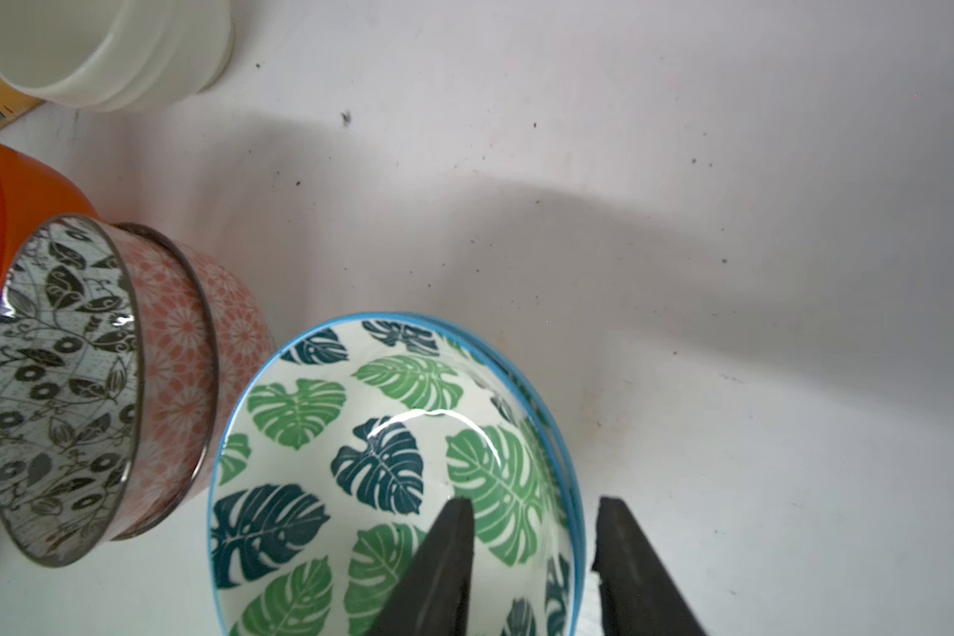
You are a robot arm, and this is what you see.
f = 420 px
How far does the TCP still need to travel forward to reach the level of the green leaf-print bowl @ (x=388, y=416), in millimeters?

roughly 64 millimeters

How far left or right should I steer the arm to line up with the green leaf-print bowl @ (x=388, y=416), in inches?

2.2 inches left

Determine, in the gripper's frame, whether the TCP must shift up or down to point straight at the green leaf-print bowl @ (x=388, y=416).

down

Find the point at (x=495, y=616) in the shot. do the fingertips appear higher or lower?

higher

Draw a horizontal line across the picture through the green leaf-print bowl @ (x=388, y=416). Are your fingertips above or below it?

below

